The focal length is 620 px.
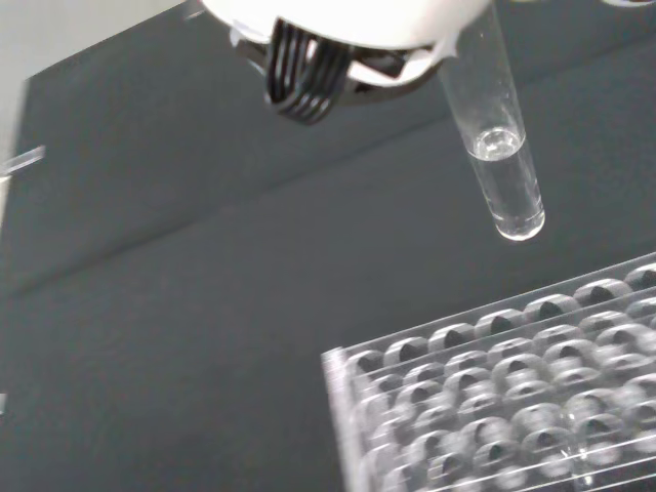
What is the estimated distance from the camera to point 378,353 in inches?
15.46

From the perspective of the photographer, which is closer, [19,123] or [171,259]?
[171,259]

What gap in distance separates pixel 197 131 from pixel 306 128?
117 mm

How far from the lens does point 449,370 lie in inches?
14.59

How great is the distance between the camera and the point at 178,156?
57.4cm

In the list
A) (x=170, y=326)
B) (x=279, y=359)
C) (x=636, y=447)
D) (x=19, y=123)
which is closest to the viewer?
(x=636, y=447)

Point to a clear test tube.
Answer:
(497, 160)

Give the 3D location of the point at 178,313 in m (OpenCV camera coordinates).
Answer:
(-0.115, 0.050, 0.475)

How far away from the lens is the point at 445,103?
1.602 feet

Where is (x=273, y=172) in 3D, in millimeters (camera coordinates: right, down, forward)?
(-48, -62, 517)

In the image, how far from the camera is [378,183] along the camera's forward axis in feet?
1.540

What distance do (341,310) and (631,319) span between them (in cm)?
17.5

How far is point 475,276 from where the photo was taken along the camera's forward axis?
0.399 meters

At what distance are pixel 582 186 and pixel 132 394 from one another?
0.339 m

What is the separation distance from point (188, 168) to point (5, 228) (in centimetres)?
20.2

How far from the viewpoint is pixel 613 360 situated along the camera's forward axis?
340 millimetres

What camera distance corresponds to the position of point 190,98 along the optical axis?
24.19 inches

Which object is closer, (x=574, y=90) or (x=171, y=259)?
(x=574, y=90)
